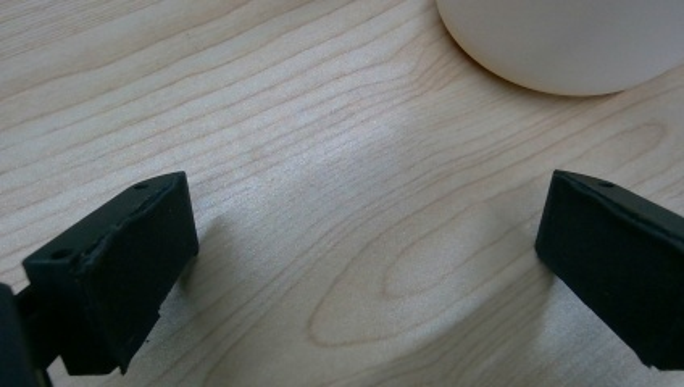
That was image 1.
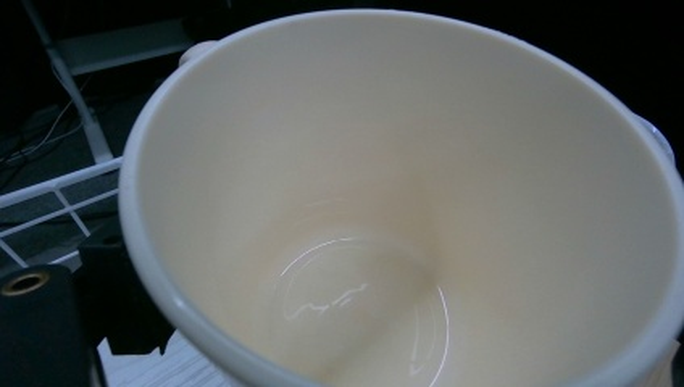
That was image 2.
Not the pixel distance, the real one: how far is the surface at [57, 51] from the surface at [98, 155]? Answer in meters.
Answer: 0.44 m
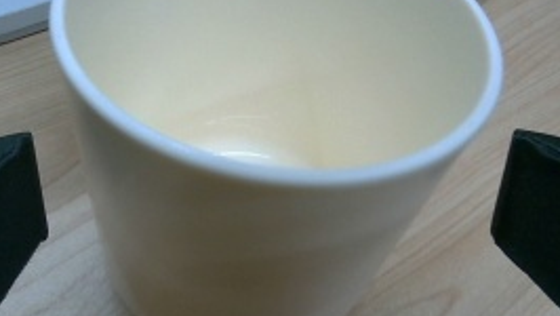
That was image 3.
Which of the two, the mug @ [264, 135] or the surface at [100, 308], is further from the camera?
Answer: the mug @ [264, 135]
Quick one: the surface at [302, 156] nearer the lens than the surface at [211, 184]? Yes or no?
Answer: no
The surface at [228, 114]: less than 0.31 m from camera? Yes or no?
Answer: yes
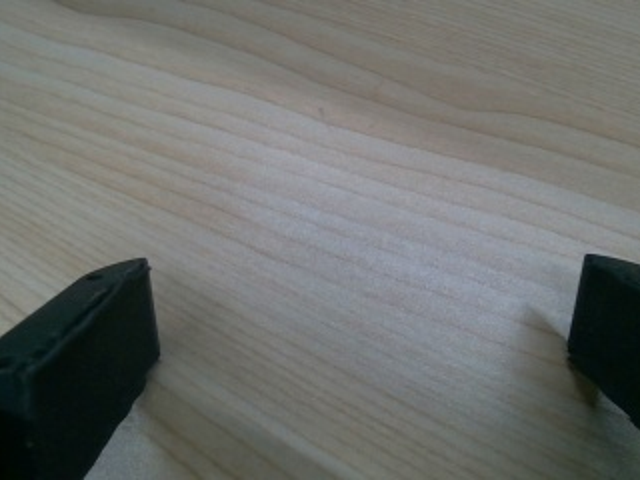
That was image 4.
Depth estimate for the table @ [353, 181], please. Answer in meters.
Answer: 0.12 m
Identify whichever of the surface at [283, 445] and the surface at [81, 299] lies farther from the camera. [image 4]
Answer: the surface at [283, 445]
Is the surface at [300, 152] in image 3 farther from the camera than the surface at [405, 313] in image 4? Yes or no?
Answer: yes
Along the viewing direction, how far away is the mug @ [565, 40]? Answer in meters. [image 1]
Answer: 0.10 m
